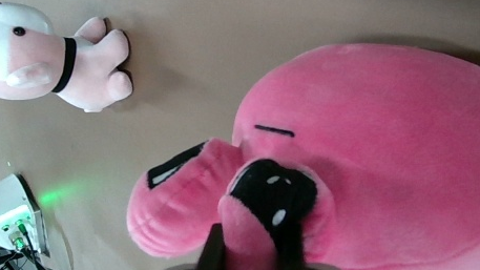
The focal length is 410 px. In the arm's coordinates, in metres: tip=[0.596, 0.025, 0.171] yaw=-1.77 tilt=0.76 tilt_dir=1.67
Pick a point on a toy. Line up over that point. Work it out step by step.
Toy: at (413, 166)
Where the gripper would land: (427, 123)
Error right in the image ≈ 0.034 m (as if seen from straight overhead; perspective puts the point's pixel left of the landing spot)
Error up in the image ≈ 0.019 m (as if seen from straight overhead; perspective puts the point's pixel below the landing spot)
Image right, in the arm's axes = (cos(yaw), sin(yaw)) = (cos(-1.77), sin(-1.77)) = (-0.198, -0.980)
Image up, in the arm's axes = (-sin(yaw), cos(yaw)) = (0.980, -0.198)
Move = error right · image right + error up · image up = 0.034 · (-0.198, -0.980) + 0.019 · (0.980, -0.198) = (0.012, -0.037) m
Goal = tip + move = (0.596, 0.025) + (0.012, -0.037) = (0.608, -0.012) m
Distance to move = √(0.012² + (-0.037)²) = 0.039 m
Lined up to begin with (within 0.02 m)? 0.039 ≥ 0.02, so no
